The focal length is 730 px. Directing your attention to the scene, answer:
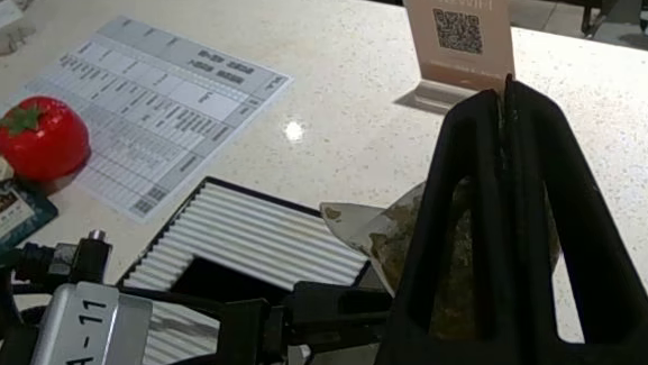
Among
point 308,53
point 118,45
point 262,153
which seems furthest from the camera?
point 118,45

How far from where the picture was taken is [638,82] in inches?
24.88

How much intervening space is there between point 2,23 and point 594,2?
51.82 inches

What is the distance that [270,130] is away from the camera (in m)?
0.723

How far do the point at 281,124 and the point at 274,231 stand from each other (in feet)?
0.991

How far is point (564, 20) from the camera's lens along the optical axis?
1.959 metres

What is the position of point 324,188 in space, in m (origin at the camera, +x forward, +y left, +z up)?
(0.650, -0.003, -0.005)

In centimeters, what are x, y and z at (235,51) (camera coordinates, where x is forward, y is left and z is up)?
(83.2, 9.6, 14.8)

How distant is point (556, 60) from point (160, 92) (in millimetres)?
423

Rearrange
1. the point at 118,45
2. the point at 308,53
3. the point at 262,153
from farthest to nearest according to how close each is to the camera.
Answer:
1. the point at 118,45
2. the point at 308,53
3. the point at 262,153

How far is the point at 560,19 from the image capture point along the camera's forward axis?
197.2 centimetres

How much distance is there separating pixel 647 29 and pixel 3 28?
130.0cm

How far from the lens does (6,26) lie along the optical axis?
96.4 cm

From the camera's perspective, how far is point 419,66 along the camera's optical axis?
28.62 inches

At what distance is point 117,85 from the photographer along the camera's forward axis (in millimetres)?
841

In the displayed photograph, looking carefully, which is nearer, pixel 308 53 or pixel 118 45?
pixel 308 53

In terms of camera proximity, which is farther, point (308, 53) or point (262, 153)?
point (308, 53)

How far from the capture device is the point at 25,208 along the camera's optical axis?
2.471ft

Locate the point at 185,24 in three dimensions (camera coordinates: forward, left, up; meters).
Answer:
(0.894, 0.161, 0.190)

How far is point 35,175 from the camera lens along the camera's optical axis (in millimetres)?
759

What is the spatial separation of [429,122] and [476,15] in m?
0.117

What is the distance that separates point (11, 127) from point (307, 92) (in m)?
0.281
